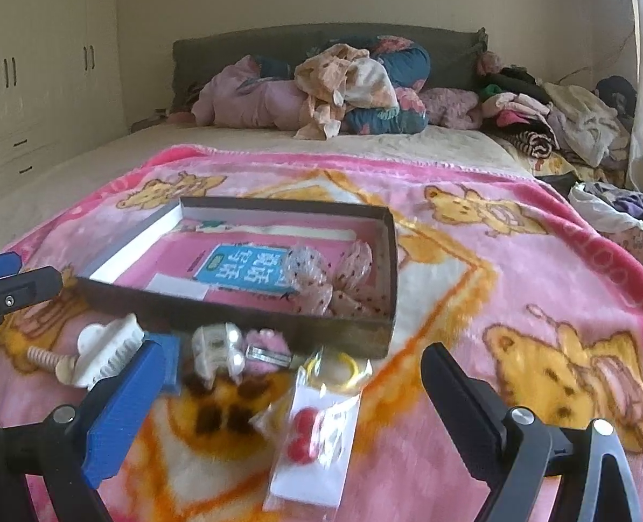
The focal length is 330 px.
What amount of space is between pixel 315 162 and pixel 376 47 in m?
0.952

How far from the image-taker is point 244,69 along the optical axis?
1.776 meters

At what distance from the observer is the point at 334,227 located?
1.431 feet

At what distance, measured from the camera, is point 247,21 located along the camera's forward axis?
190.8cm

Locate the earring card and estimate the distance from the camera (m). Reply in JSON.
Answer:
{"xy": [313, 450], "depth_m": 0.156}

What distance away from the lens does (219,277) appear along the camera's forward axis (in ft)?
1.103

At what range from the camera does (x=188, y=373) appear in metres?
0.224

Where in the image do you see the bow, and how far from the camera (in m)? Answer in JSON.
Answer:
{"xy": [340, 289], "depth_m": 0.292}

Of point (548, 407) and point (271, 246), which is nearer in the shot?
point (548, 407)

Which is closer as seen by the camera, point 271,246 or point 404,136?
point 271,246

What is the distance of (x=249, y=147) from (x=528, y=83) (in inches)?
62.84

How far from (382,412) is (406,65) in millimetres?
1407

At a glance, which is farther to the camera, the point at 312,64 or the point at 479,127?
the point at 479,127

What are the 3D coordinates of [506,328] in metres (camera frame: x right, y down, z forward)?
(0.169, 0.061, 0.262)

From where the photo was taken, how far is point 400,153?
914 mm

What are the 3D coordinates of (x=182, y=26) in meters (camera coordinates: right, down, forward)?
(-1.064, -1.886, 1.972)

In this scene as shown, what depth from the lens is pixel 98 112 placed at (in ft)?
7.000

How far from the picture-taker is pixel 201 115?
1.543 metres

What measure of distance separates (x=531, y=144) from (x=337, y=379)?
1.549m
